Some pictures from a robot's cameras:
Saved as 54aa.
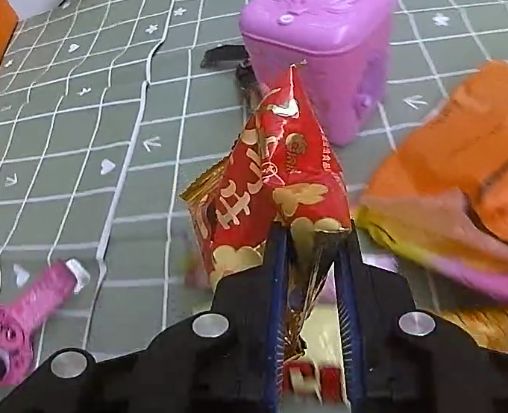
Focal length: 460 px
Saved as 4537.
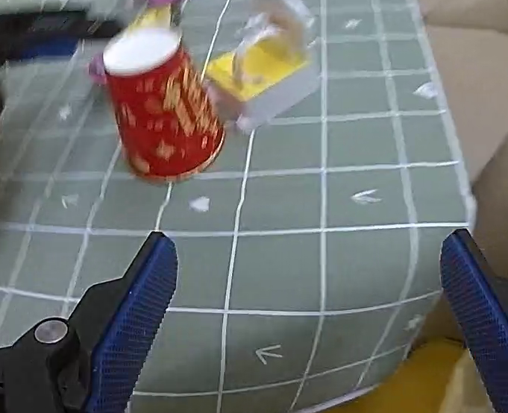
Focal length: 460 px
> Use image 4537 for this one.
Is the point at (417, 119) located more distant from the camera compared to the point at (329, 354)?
yes
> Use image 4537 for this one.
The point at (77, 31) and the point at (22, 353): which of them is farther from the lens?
I think the point at (77, 31).
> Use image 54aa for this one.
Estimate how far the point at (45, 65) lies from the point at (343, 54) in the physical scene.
Close to 365mm.
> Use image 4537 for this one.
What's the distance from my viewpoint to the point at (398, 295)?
It's 245mm away.
